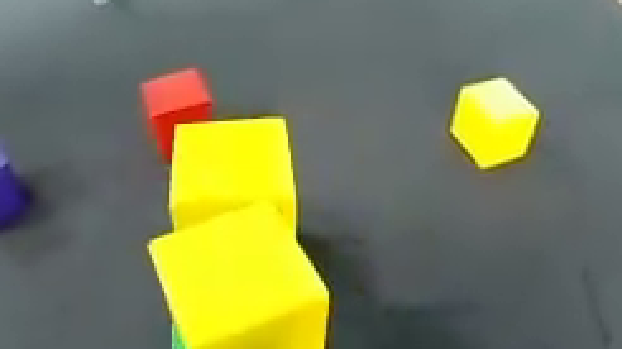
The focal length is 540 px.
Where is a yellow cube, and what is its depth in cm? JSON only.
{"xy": [249, 299], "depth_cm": 10.6}
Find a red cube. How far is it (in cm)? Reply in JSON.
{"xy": [175, 97], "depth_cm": 25.4}
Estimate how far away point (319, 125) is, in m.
0.282
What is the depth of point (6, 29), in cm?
37.8
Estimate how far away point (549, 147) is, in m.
0.266
